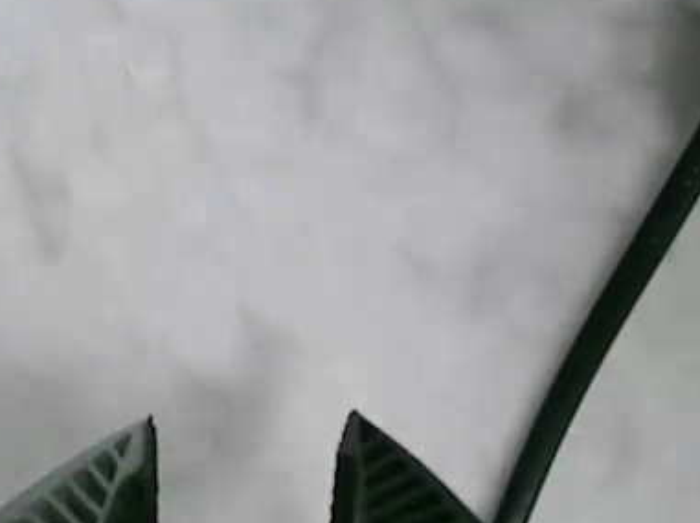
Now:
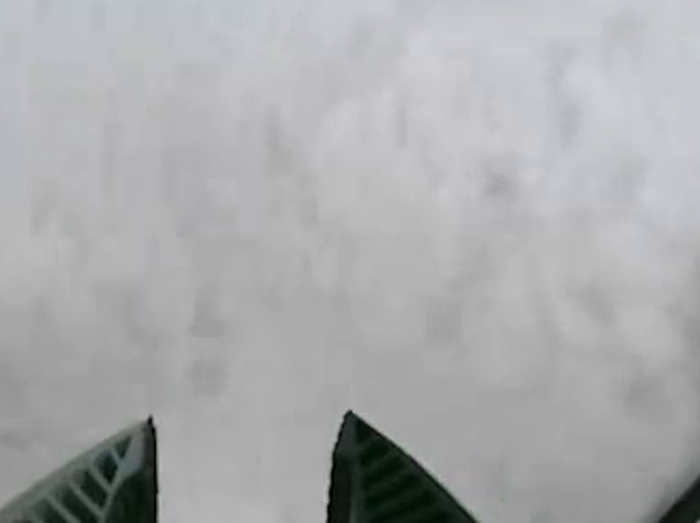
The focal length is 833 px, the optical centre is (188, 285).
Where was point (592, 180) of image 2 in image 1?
out of view
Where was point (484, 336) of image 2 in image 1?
[350, 98]
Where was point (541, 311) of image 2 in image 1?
[413, 43]
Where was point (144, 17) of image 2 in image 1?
out of view
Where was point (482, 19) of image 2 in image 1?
out of view
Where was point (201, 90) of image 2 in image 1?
out of view
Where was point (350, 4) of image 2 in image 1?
out of view
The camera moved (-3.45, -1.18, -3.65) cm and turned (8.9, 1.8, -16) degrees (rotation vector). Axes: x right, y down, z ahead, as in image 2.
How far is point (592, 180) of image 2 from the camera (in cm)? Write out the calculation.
Match in image 1: out of view, so can't triangulate
Depth by eye: about 16.8 cm
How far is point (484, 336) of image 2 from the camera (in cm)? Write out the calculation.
Match in image 1: (350, 98)
Lens distortion: small
With the camera's turn undone = (350, 98) rotated by (-8.9, -1.8, 16) degrees = (347, 276)
Shift in x = 347 - 484 = -137 px
Pixels from centre = 347 - 188 = 159 px
Depth = (focal length * move right - pixels from centre * move ahead) / shift = (833 * (-3.45) - 159 * (-3.65)) / (-137) = (-2873.85 - (-580.35)) / (-137) = -2293.5 / (-137) = 16.7 cm
